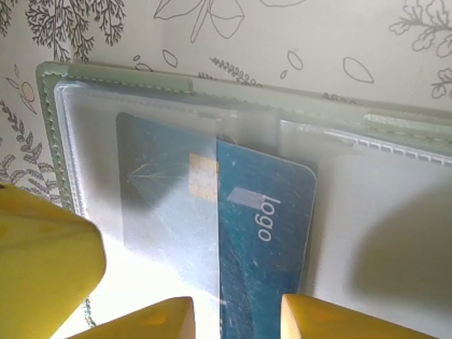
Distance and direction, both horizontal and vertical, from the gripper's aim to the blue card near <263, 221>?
0.006 metres right and 0.018 metres up.
